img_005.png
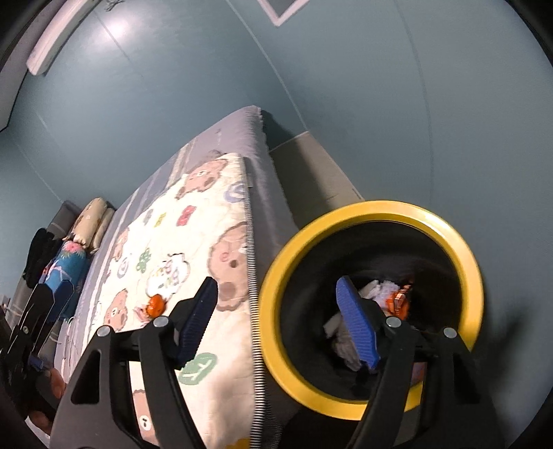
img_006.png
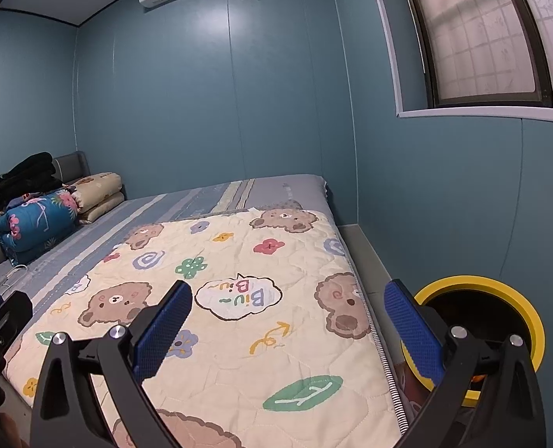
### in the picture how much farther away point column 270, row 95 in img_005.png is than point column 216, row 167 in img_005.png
75.3 cm.

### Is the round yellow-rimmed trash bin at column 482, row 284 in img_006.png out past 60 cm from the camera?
No.

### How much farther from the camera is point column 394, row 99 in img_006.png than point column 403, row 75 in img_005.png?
65.5 cm.

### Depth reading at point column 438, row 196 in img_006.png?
66.9 cm.

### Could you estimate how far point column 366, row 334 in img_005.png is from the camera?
7.4 cm.

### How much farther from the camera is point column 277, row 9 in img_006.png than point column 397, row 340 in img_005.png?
124.0 cm.

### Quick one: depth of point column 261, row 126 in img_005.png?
126.5 cm.

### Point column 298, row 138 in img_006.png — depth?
170.8 cm.

